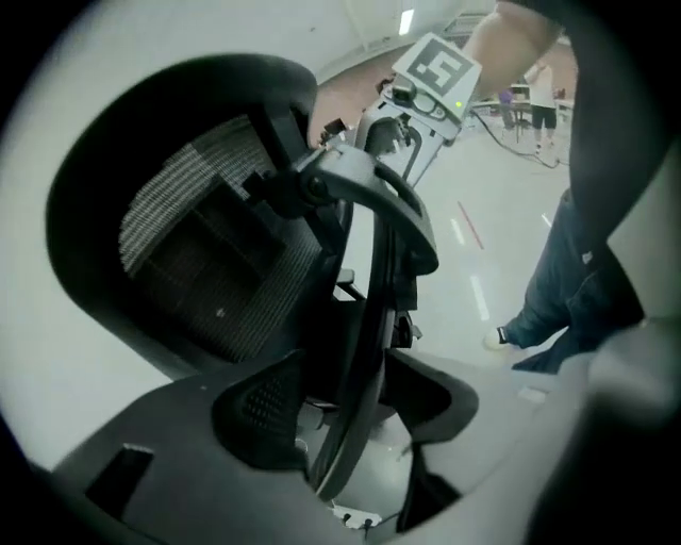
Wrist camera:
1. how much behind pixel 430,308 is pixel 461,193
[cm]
47.3
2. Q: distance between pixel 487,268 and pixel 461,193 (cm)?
110.9
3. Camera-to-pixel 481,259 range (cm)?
108.6
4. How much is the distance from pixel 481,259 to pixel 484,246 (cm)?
14.9
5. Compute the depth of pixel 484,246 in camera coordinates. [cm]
112.2
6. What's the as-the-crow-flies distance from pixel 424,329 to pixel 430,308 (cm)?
17.1
